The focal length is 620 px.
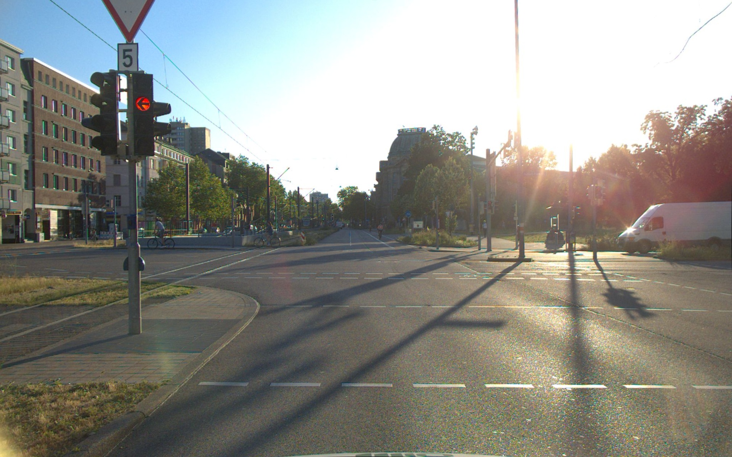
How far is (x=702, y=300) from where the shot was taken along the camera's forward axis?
13592mm

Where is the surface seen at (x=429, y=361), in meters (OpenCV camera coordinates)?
(0.66, 1.49, 7.03)

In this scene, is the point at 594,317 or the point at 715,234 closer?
the point at 594,317

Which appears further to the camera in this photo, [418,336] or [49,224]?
[49,224]

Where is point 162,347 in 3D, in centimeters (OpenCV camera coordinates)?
(-263, 146, 772)

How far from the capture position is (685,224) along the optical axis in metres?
34.8

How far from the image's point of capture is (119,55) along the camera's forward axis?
8.31m

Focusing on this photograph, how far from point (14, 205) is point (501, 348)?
73.5m

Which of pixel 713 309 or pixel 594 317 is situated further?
pixel 713 309

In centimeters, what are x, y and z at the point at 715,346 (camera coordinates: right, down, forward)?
(451, 152, 808)

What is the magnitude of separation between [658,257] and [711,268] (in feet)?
18.3

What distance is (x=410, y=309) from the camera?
1130cm

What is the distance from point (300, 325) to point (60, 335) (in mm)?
3410

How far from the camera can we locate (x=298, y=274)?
63.2 ft

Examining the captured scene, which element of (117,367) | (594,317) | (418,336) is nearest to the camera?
(117,367)

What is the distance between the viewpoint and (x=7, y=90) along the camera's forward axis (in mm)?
67349

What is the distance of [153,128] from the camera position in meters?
8.38

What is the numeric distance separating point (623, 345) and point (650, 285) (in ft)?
31.0

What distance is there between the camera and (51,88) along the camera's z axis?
76.9 meters

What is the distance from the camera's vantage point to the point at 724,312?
38.4 feet

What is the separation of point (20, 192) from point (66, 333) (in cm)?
7061

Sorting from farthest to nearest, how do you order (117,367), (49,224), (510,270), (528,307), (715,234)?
(49,224)
(715,234)
(510,270)
(528,307)
(117,367)

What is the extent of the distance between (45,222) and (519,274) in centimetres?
7307
